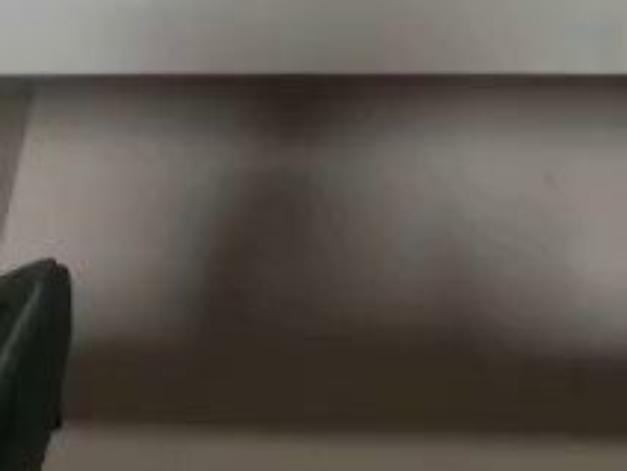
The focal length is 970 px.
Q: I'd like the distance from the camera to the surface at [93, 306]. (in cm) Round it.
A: 38 cm
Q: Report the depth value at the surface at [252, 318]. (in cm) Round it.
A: 38 cm
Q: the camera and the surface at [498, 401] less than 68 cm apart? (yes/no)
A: yes
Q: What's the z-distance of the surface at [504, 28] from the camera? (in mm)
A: 174 mm
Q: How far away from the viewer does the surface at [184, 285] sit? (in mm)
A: 381 mm
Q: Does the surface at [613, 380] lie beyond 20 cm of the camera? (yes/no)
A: yes
